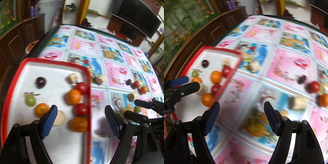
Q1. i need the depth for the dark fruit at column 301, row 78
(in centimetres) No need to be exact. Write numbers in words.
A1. fifteen centimetres

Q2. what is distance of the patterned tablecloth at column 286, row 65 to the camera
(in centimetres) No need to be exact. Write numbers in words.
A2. nineteen centimetres

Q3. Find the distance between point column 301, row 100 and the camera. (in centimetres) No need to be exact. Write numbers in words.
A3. twelve centimetres

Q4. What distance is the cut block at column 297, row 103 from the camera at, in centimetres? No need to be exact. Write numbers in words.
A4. twelve centimetres

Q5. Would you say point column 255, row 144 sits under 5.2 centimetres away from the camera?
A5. no

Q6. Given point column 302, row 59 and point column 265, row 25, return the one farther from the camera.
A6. point column 265, row 25

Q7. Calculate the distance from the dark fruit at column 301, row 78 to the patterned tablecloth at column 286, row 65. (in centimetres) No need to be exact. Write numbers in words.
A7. six centimetres

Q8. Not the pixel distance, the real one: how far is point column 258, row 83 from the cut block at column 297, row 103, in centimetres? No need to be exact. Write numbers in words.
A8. ten centimetres

